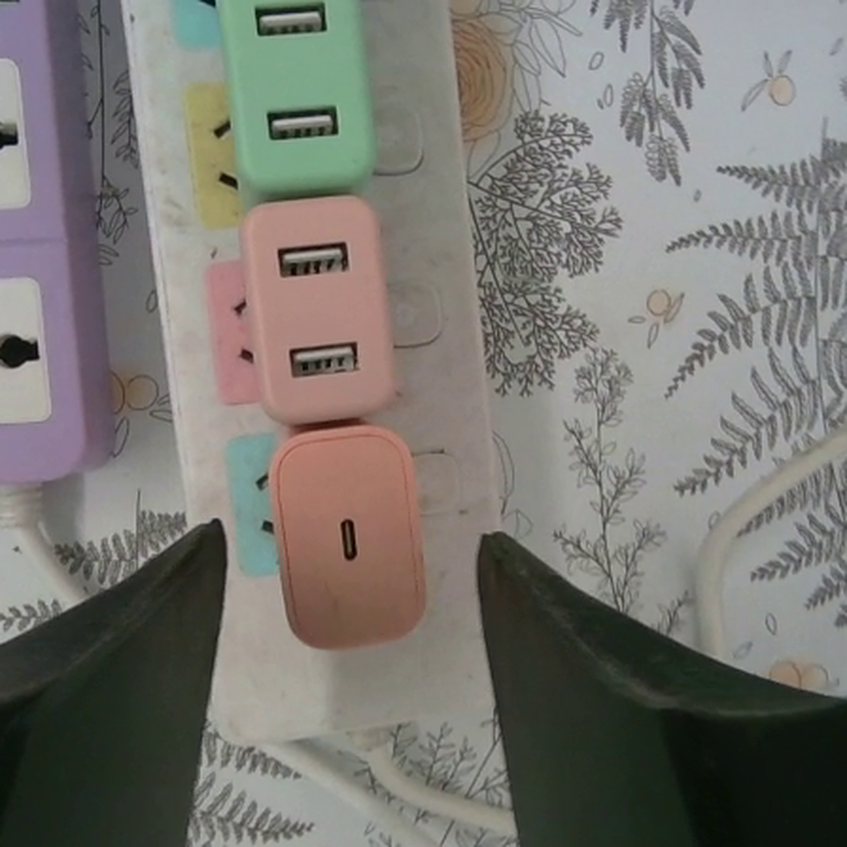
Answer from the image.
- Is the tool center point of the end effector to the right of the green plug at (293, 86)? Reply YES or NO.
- YES
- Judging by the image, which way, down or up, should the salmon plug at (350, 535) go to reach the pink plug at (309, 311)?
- up
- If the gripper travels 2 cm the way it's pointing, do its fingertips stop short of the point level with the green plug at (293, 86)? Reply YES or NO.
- YES
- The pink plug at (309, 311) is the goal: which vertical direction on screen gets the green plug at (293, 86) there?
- down
